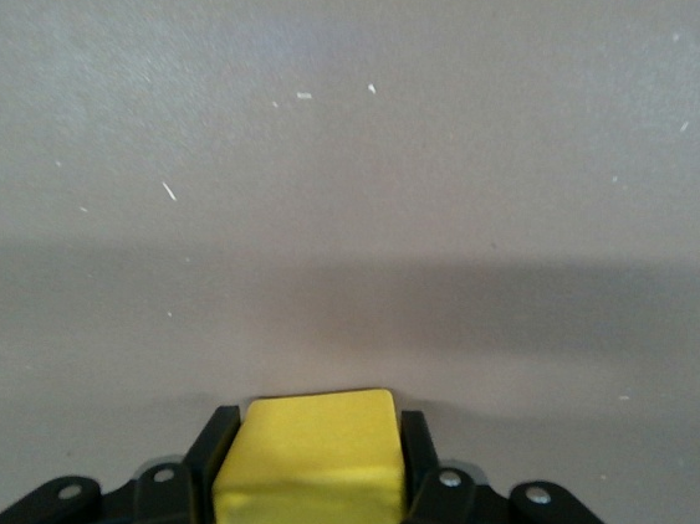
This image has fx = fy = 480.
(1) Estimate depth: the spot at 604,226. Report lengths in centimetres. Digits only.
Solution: 15.1
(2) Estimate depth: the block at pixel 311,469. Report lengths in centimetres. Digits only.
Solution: 12.6
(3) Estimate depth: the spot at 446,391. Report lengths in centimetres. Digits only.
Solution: 16.3
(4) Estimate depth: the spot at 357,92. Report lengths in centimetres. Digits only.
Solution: 14.6
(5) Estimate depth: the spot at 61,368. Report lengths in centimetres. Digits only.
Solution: 16.6
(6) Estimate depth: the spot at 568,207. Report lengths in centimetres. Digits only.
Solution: 15.0
